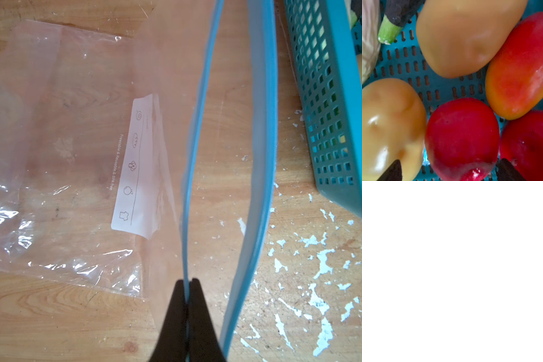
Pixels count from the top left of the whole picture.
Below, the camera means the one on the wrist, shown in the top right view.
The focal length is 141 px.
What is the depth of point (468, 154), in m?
0.09
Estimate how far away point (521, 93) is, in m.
0.10
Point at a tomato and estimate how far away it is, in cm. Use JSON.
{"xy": [461, 138], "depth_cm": 9.1}
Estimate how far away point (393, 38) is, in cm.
13.0
